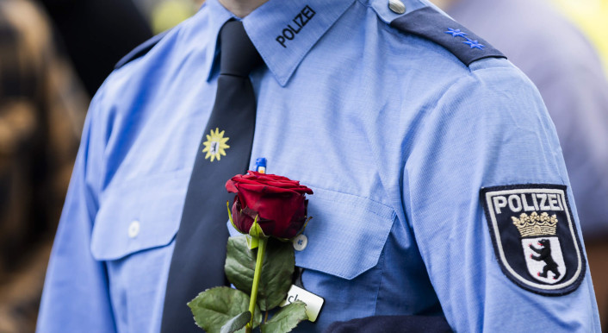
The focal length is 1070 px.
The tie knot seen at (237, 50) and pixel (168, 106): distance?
104mm
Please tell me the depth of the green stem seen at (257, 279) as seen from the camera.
870mm
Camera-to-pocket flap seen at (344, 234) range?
890mm
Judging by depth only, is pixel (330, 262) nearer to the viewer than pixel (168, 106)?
yes
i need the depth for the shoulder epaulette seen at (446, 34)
920mm
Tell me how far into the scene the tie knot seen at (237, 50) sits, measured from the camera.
986mm
